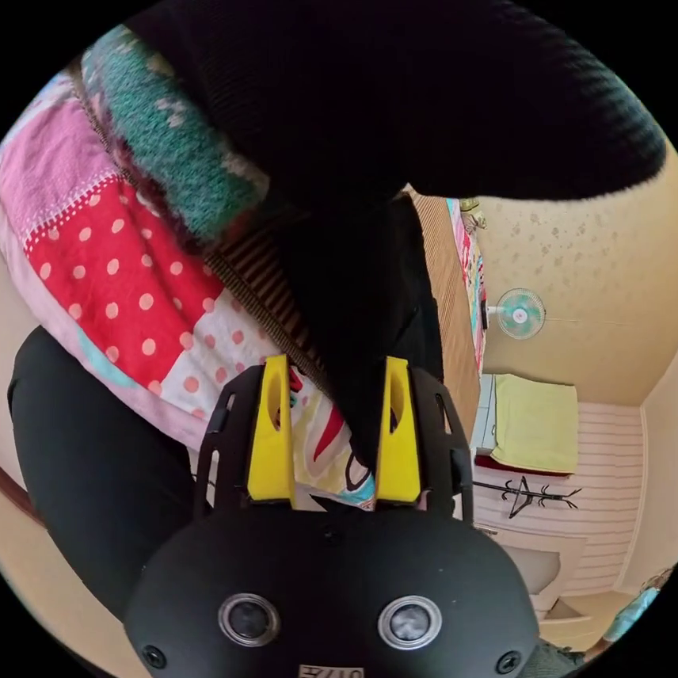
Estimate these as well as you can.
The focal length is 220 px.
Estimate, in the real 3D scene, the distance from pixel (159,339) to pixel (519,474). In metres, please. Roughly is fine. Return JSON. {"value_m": 3.1}
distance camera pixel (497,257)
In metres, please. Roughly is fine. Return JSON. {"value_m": 1.5}
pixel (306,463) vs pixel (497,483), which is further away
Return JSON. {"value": "pixel (497,483)"}
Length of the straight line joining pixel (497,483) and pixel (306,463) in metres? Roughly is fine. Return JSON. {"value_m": 2.8}
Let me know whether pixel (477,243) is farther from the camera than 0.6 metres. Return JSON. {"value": true}
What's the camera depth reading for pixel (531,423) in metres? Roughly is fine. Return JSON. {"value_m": 1.8}
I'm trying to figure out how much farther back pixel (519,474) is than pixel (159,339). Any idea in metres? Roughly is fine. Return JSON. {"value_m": 1.6}
